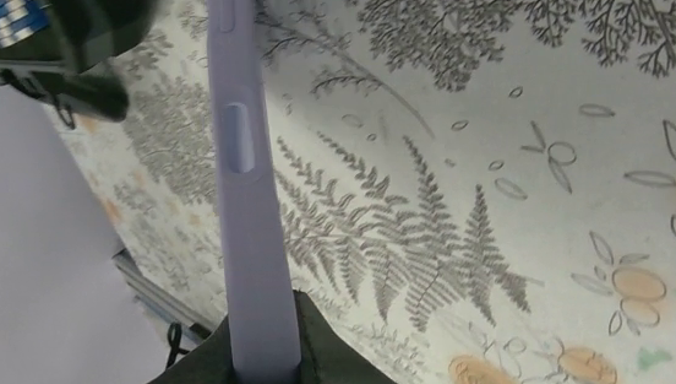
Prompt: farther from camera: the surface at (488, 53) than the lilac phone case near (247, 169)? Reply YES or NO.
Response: YES

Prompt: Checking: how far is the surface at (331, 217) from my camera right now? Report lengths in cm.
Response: 23.8 cm

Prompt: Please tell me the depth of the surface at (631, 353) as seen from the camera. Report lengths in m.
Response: 0.162 m

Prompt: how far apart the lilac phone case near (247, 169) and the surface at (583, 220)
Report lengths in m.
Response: 0.095 m

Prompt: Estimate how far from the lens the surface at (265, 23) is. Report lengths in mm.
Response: 195 mm

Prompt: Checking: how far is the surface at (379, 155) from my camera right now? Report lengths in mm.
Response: 192 mm

